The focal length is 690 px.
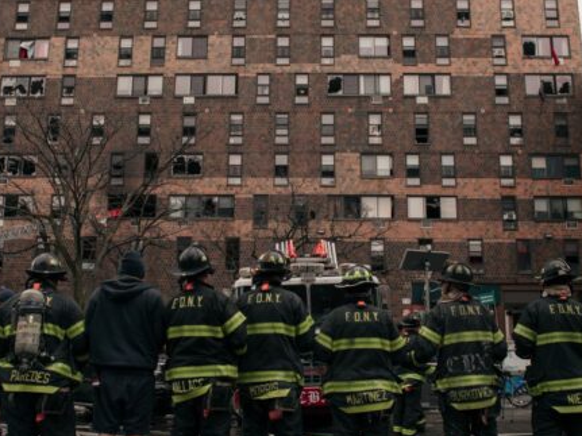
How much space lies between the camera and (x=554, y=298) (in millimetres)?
7244

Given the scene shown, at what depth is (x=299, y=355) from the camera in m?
7.30

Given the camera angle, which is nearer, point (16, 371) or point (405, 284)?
point (16, 371)

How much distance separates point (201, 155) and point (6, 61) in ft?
47.3

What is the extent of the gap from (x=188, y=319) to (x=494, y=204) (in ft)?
123

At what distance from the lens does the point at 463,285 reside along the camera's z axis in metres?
7.34

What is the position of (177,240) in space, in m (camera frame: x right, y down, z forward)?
(-6.80, 1.37, 41.31)

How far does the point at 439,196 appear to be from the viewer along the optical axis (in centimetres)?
4171

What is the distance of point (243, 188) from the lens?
41.9m

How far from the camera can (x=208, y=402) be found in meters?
6.39

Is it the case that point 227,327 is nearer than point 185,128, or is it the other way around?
point 227,327

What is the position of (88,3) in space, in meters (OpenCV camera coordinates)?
(-13.25, -14.04, 44.53)

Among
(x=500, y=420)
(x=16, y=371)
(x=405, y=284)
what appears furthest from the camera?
(x=405, y=284)

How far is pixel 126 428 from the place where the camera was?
6730mm

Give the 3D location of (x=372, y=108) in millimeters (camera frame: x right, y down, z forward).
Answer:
(5058, -6839, 42857)

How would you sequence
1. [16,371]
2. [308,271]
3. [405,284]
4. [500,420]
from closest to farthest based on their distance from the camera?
1. [16,371]
2. [308,271]
3. [500,420]
4. [405,284]

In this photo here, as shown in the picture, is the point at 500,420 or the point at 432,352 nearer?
the point at 432,352

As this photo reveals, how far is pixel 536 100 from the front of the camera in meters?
43.0

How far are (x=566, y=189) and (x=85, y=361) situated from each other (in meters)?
40.1

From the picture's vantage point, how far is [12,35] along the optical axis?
146 feet

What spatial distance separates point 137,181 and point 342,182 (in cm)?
1261

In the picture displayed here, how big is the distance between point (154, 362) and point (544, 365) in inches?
155

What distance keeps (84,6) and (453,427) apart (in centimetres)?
4350
